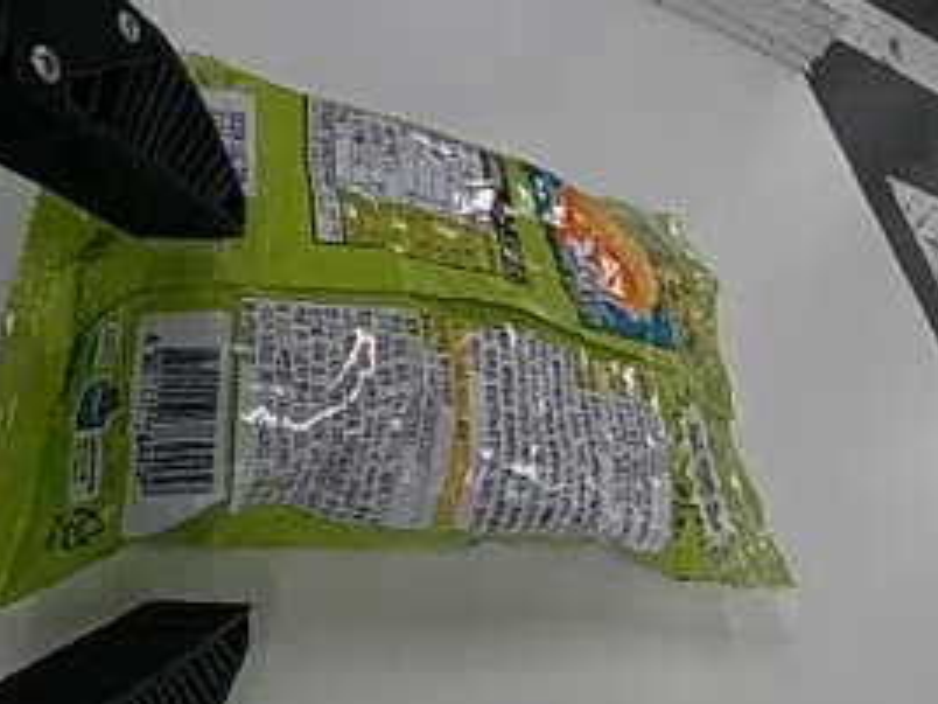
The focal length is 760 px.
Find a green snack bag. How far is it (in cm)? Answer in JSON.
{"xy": [411, 373], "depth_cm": 18.8}
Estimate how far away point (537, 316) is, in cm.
22.0
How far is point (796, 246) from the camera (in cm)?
43.0
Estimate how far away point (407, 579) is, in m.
0.219
